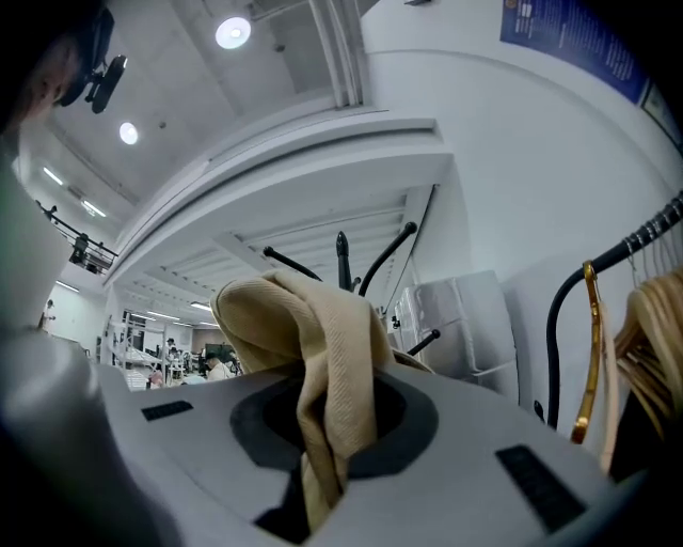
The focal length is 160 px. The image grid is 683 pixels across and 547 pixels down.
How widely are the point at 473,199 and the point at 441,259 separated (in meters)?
0.558

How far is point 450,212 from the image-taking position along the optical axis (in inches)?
33.90

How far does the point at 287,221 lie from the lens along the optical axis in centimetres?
150.1

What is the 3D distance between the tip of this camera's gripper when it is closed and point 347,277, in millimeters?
235

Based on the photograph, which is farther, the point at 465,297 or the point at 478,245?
the point at 478,245

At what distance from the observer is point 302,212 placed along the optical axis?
1412 mm

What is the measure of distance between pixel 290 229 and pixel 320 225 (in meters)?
0.319

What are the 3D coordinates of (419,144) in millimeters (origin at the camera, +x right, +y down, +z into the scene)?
(458, -753, 741)

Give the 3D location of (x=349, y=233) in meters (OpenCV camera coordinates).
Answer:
(0.086, -0.447, 1.776)

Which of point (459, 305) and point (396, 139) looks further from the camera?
point (396, 139)

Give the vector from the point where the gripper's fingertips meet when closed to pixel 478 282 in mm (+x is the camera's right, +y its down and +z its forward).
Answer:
(494, -19, 365)

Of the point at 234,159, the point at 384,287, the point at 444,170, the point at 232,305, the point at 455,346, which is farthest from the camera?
the point at 384,287

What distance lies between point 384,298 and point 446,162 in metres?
3.872

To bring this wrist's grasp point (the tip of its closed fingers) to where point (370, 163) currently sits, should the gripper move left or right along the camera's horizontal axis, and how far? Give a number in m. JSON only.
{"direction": "right", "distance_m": 0.166}

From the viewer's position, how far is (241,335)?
0.315 ft

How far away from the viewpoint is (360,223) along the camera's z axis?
1.637m

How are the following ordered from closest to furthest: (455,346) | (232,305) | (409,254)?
(232,305) → (455,346) → (409,254)

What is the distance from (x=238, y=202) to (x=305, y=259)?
137.5cm

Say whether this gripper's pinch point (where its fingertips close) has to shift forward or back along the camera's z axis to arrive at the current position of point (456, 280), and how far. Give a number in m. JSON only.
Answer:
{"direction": "forward", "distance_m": 0.395}

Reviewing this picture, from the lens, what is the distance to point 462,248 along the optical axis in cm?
80.7

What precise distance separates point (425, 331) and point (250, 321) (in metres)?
0.517

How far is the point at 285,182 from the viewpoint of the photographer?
0.839 metres

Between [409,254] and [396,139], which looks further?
[409,254]

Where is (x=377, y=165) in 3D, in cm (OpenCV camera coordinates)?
(19.6, -59.9, 78.4)

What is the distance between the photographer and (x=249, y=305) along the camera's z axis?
0.296 feet

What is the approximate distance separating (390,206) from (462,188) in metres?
0.799

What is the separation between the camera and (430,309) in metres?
0.485
